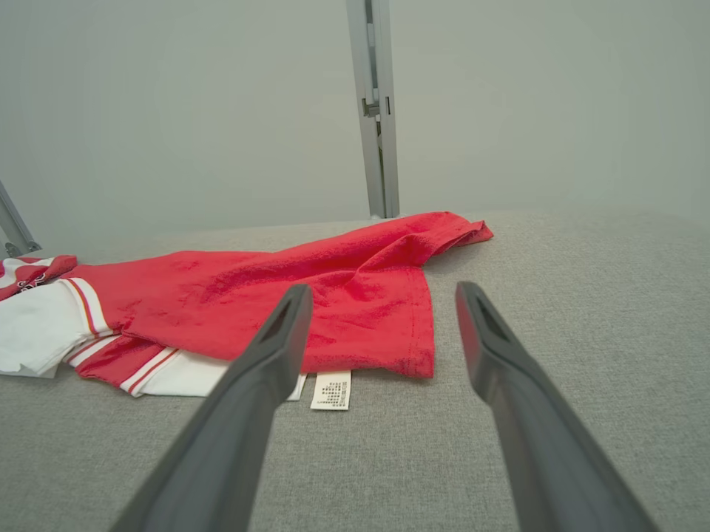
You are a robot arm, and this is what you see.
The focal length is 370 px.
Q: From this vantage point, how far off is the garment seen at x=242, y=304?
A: Roughly 32.3 cm
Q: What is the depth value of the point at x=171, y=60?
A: Roughly 77.3 cm
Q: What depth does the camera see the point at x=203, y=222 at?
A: Roughly 95.8 cm
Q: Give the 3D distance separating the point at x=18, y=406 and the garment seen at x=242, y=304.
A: Roughly 18.8 cm
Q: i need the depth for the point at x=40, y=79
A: Roughly 81.8 cm
